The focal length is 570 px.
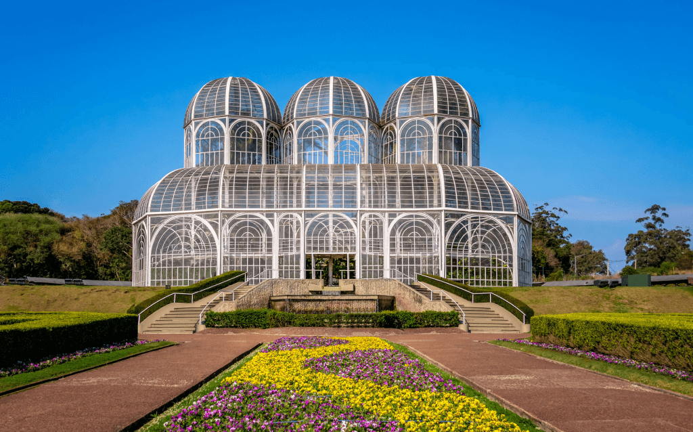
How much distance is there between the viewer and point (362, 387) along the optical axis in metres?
12.2

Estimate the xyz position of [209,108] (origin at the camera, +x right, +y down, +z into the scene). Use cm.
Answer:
(-1181, -930, 4931)

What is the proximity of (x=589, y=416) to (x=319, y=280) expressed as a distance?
24.4 m

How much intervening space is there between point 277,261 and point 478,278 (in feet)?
46.1

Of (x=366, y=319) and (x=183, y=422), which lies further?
(x=366, y=319)

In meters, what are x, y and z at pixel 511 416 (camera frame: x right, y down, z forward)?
(2.99, 3.61, 10.34)

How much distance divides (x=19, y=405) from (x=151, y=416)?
2.69 m

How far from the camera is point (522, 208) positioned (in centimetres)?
4338

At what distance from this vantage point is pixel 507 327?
93.5 feet

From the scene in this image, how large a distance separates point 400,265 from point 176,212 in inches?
650

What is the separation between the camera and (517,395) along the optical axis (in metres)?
11.8

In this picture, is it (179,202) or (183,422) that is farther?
(179,202)

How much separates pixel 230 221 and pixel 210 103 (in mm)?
13825

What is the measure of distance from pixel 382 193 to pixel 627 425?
105 ft

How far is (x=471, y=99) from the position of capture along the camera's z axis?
5000cm

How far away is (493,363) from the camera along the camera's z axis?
16172 mm

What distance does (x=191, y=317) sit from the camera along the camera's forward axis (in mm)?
28719

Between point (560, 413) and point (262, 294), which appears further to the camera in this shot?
point (262, 294)

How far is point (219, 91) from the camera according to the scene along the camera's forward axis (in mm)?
49844

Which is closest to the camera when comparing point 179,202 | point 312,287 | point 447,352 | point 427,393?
point 427,393

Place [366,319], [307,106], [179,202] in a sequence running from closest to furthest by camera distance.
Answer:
[366,319] → [179,202] → [307,106]

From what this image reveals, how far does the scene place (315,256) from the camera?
1596 inches

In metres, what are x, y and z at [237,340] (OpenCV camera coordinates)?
(-4.27, 4.91, 22.50)
